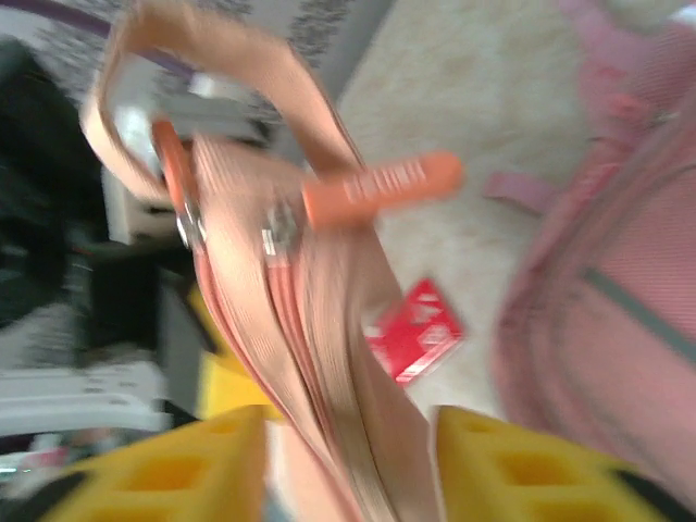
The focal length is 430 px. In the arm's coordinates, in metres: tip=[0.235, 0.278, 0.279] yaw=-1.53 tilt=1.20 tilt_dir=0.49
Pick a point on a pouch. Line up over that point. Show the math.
Pouch: pixel (315, 348)
Where the gripper would land: (690, 481)
Gap right in the picture ~ -0.010 m
Gap up in the picture ~ 0.020 m
Picture right, in the arm's axes = (cos(yaw), sin(yaw)) = (cos(-1.53), sin(-1.53)) = (0.041, -0.999)
Picture up, in the arm's axes = (-sin(yaw), cos(yaw)) = (0.999, 0.041)
Move = gap right * picture right + gap up * picture up = -0.010 * (0.041, -0.999) + 0.020 * (0.999, 0.041) = (0.020, 0.011) m
Target = tip + move = (0.235, 0.278) + (0.020, 0.011) = (0.255, 0.289) m
Distance to move = sqrt(0.020**2 + 0.011**2) = 0.023 m
Lined up before moving (within 0.02 m)? 0.023 >= 0.02, so no
